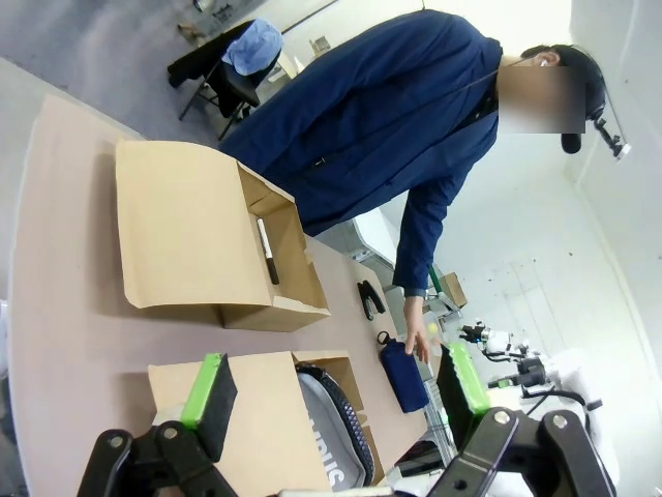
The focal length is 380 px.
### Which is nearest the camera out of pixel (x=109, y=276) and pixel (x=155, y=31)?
Pixel (x=109, y=276)

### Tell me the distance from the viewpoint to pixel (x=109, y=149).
1.4 feet

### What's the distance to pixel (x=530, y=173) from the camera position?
10.6 feet

